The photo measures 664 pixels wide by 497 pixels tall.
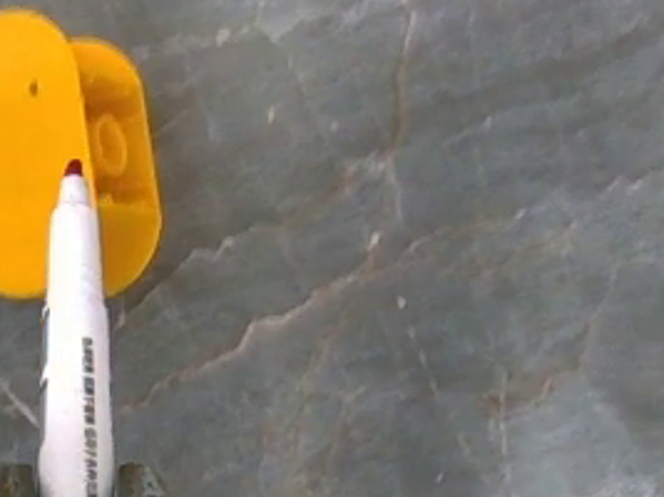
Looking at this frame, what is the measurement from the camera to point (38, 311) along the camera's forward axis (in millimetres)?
264

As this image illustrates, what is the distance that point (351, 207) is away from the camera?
0.241 meters

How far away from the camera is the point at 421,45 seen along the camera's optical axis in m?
0.238

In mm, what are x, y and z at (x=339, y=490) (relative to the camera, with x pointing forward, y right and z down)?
(238, 1, 53)

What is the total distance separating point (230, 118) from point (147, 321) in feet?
0.168

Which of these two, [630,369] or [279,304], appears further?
[279,304]

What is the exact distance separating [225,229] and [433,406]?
61 millimetres

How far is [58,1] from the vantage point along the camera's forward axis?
267 mm

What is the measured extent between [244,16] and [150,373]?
0.280ft

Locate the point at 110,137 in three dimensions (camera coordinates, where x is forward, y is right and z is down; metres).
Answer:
(0.242, -0.050, -0.025)

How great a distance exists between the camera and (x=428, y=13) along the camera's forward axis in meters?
0.238

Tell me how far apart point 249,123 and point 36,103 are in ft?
0.160

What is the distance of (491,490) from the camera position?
229mm

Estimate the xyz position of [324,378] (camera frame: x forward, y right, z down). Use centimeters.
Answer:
(24.1, -0.2, 2.9)

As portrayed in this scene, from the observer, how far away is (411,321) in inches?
9.27

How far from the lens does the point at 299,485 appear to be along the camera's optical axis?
0.241 metres

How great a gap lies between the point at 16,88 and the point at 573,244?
120mm

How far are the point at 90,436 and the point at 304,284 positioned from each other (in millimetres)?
122

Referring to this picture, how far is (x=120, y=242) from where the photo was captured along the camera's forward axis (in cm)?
24.2
